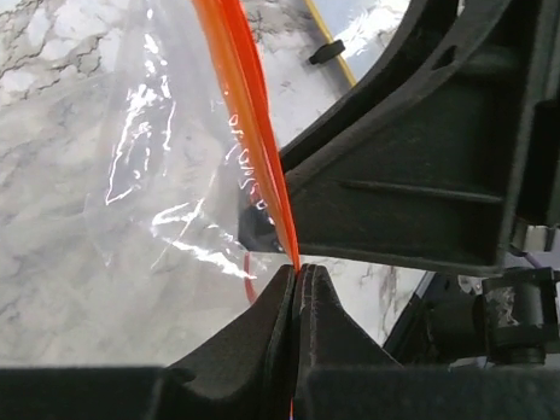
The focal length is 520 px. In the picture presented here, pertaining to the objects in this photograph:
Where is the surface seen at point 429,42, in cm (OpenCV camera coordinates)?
(5.4, -6.0, 18.3)

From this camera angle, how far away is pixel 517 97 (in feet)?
0.469

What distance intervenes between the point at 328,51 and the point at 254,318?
1.517ft

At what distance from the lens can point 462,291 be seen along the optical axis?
556 mm

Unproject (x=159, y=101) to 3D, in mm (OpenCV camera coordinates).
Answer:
(-88, -81, 398)

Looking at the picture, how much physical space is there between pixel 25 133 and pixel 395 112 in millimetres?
262

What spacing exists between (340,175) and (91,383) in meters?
0.129

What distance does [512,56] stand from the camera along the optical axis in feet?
0.467

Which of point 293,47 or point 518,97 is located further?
point 293,47

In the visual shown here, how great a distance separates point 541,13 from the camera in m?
0.134

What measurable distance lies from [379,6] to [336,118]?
39.2 centimetres

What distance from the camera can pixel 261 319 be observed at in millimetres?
101

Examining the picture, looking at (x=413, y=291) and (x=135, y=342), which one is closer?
(x=135, y=342)

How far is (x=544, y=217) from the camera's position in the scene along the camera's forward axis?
15.2cm

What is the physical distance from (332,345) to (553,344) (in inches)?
16.84

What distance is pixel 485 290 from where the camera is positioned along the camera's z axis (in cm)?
48.7

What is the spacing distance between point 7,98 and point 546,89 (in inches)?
12.11

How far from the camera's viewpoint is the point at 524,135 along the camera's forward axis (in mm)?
143

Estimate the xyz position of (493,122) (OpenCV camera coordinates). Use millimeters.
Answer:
(64, -26, 151)

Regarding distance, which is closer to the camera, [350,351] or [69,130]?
[350,351]

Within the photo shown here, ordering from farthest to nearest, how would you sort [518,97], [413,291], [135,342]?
[413,291]
[135,342]
[518,97]

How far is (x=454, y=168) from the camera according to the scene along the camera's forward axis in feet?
0.510

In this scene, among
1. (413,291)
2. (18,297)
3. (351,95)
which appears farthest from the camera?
(413,291)
